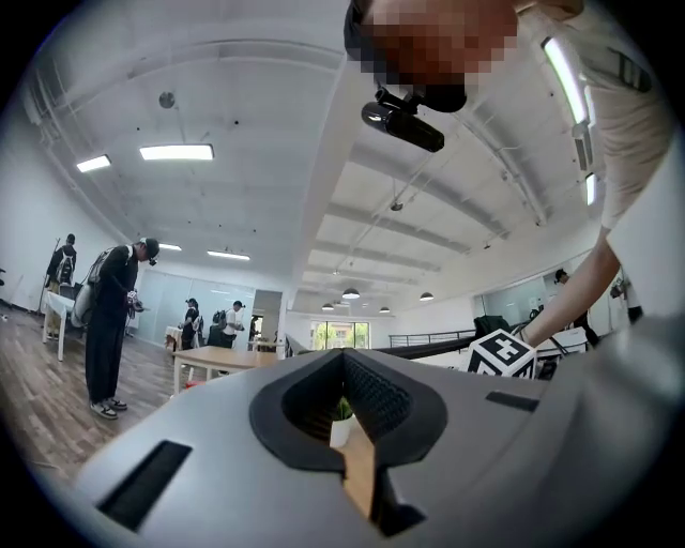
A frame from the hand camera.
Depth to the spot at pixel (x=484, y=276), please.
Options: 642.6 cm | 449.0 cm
449.0 cm
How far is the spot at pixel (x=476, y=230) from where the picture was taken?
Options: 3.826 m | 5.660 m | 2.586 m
3.826 m
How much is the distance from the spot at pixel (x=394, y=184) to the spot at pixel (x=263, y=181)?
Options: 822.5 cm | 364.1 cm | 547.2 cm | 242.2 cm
242.2 cm
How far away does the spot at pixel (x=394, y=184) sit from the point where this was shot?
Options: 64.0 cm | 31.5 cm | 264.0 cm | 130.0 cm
264.0 cm
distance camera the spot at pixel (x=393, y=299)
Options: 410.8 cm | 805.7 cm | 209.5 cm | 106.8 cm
805.7 cm
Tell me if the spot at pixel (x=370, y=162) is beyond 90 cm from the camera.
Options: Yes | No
Yes
